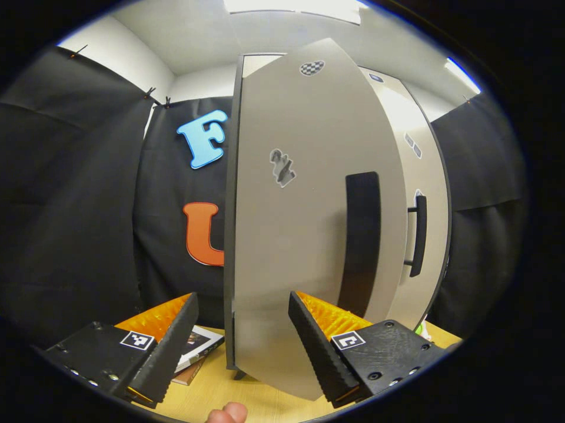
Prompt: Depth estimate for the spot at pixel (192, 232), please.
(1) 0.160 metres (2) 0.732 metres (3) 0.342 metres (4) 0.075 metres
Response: 2

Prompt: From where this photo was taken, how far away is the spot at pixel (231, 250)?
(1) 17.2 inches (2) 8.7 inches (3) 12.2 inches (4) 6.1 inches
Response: 3

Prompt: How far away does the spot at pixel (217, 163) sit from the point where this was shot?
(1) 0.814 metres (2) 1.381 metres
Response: 1

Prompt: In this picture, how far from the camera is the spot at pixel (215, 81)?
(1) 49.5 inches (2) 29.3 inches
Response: 1

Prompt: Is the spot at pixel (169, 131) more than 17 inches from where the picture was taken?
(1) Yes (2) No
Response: 1

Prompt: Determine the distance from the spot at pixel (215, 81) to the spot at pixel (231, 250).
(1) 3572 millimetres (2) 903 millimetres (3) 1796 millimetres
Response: 3

